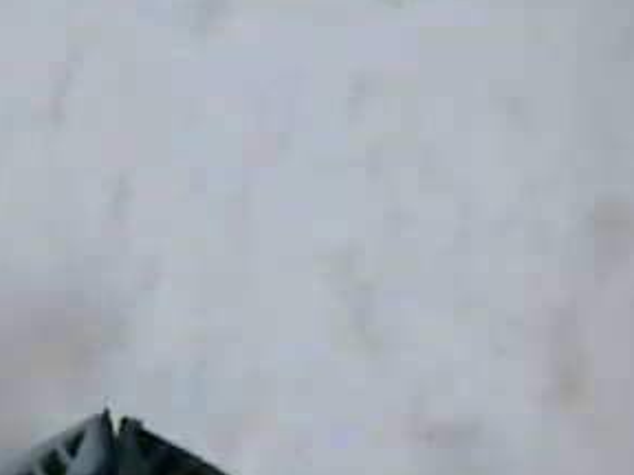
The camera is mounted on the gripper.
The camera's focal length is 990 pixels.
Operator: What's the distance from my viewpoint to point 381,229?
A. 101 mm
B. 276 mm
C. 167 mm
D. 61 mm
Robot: C
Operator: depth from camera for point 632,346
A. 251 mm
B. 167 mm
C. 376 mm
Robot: B
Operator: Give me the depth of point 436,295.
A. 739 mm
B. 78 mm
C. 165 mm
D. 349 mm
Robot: C
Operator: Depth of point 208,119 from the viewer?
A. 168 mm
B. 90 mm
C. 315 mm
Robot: A
